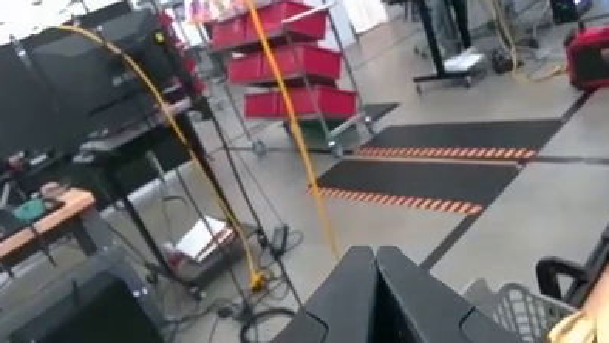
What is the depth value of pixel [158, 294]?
2994 mm

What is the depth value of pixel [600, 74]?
3199 mm

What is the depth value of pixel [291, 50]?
3695 mm

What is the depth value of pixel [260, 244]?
3095 mm

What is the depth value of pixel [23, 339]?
2087 mm

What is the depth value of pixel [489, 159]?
2913 mm

